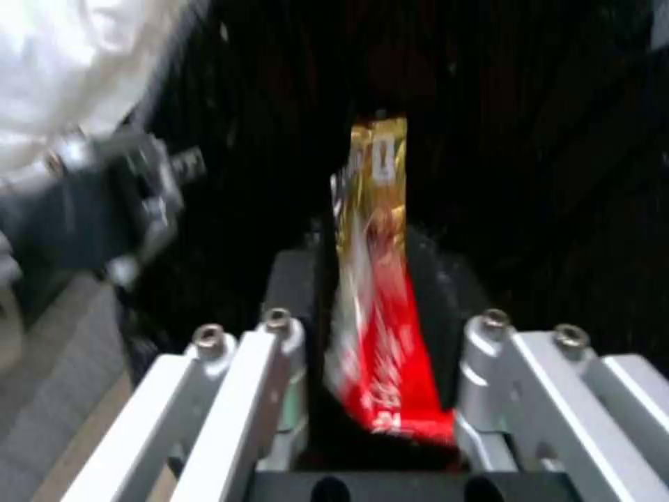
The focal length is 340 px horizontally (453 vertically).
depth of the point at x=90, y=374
That's 59.8 centimeters.
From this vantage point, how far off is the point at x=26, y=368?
Roughly 52.6 centimeters.
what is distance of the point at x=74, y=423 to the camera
Looks like 59.9 centimeters.
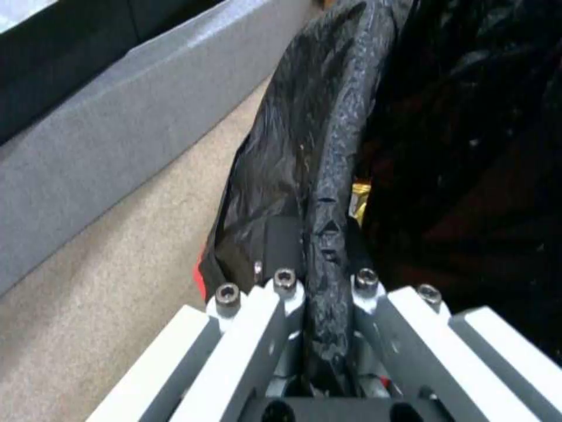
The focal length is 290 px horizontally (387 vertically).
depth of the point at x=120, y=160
That's 49.8 centimeters.
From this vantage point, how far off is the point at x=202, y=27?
Roughly 52.8 centimeters.
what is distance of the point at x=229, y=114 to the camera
Looks like 68.3 centimeters.
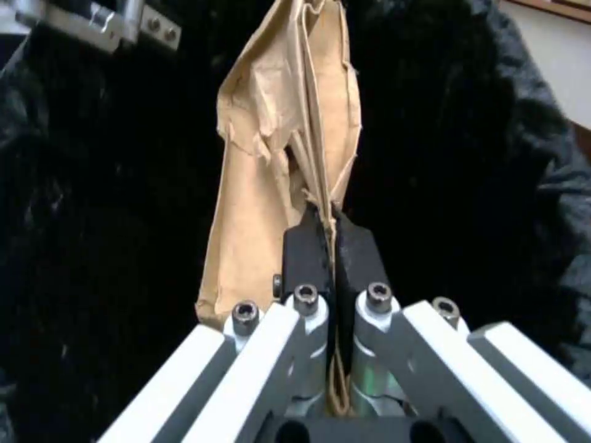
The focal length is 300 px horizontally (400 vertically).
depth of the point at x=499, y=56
That's 16.1 centimeters.
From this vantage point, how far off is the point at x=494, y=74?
Roughly 16.4 centimeters.
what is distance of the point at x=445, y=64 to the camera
Looks like 19.2 centimeters.
